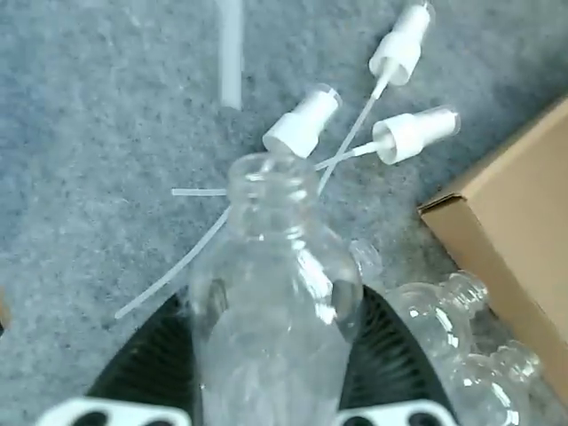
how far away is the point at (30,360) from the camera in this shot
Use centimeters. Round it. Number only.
18
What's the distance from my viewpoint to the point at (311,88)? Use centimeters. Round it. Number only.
22
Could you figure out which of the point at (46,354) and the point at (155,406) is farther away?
point at (46,354)
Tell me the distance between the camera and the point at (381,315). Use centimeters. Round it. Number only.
11
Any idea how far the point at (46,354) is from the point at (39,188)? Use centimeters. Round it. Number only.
8
